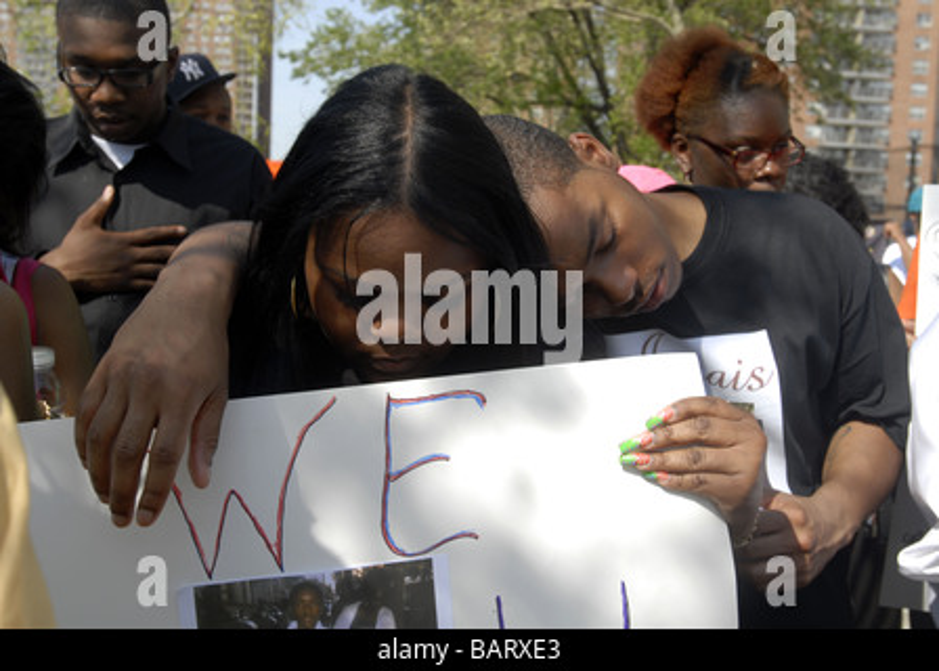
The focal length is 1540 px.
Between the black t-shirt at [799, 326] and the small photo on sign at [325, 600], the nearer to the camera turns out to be the small photo on sign.
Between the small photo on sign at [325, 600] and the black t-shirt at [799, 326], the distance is 0.54 m.
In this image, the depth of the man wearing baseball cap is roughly 3.24 m.
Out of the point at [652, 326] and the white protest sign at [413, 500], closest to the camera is the white protest sign at [413, 500].
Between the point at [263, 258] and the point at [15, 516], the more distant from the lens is the point at [263, 258].
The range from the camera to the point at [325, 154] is 1.28 m.
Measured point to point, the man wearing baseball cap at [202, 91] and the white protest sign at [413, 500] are 2.17 m apart.
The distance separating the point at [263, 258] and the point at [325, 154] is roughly 0.12 m.
